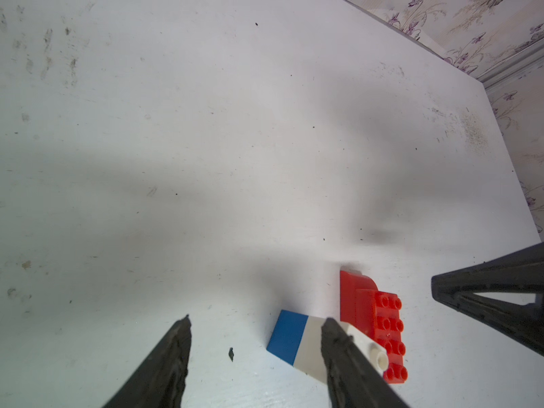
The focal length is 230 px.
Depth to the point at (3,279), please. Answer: 12.3 centimetres from the camera.
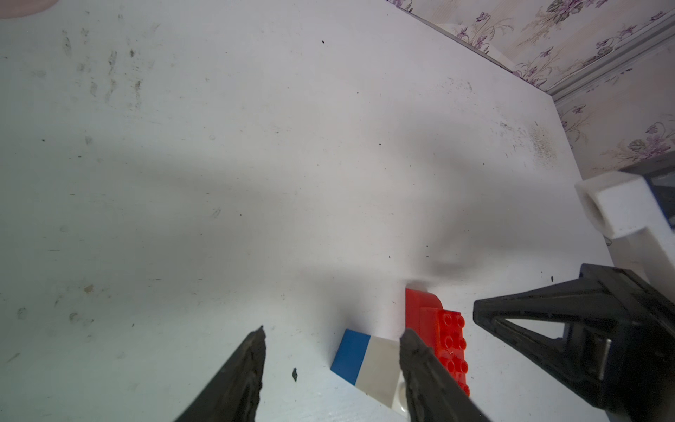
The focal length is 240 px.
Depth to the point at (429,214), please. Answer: 29.0 centimetres from the camera.
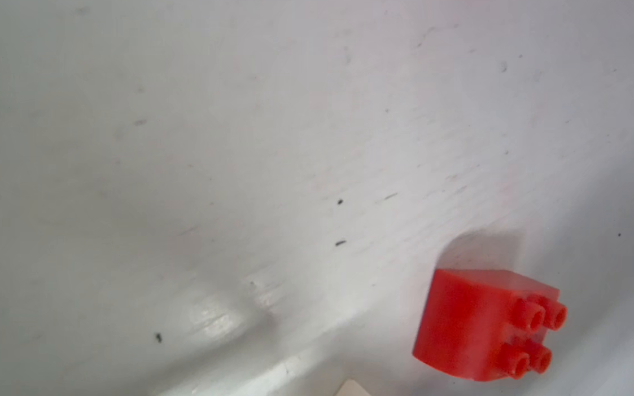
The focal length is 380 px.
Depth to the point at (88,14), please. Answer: 6.4 centimetres from the camera.
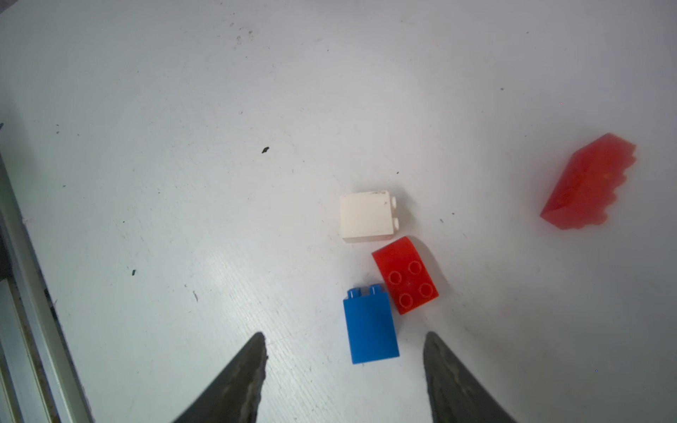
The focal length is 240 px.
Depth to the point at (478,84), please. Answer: 22.5 centimetres from the camera.
